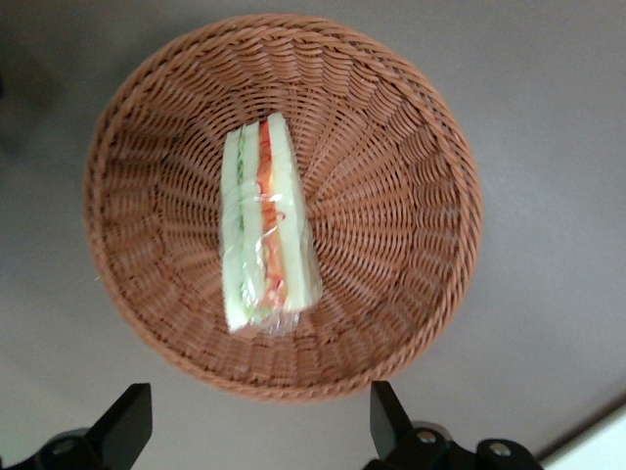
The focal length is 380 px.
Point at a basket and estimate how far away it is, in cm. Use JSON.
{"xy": [411, 166], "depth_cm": 29.5}
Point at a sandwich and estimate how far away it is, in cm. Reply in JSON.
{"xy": [266, 230], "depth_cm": 23.1}
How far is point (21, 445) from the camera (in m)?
0.424
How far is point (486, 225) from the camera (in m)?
0.319
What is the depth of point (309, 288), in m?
0.226
